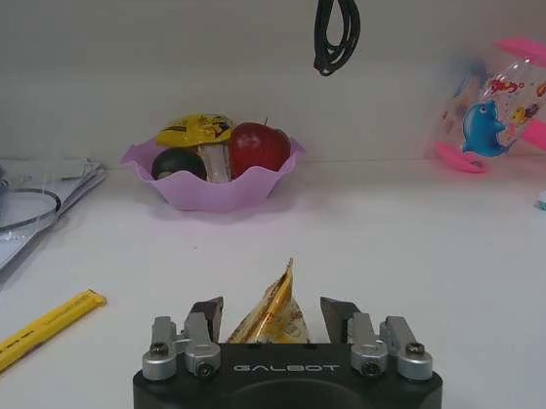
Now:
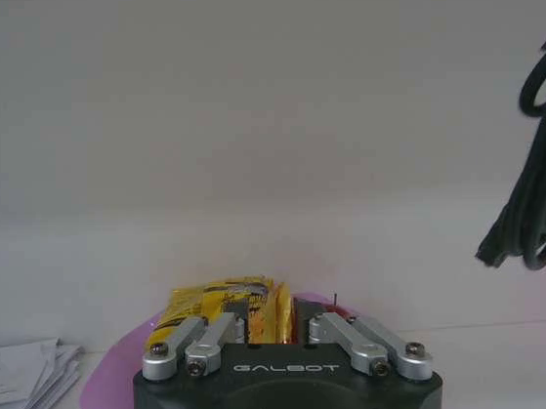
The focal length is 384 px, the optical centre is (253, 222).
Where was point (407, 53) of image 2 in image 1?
out of view
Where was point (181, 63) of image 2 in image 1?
out of view
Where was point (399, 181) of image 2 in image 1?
hidden
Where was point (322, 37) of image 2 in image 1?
out of view
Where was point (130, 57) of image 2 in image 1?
out of view
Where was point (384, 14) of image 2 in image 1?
out of view
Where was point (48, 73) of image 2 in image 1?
out of view
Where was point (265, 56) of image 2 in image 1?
out of view
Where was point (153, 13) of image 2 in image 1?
out of view
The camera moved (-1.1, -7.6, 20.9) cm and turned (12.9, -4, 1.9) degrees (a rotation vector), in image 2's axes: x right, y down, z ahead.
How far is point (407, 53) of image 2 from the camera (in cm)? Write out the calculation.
Match in image 1: out of view, so can't triangulate
Depth ≈ 36.4 cm
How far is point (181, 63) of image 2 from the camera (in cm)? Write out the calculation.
Match in image 1: out of view, so can't triangulate
Depth ≈ 36.5 cm
